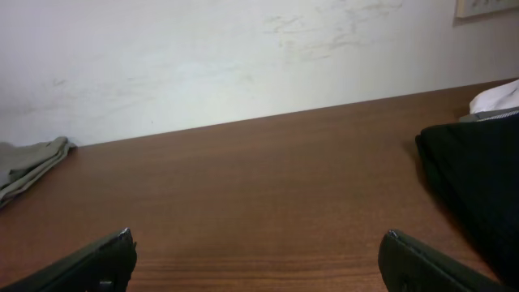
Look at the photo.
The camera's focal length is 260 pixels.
- How long is a straight line from the fingertips to the black fabric at <469, 151>? [inches]
- 14.4 in
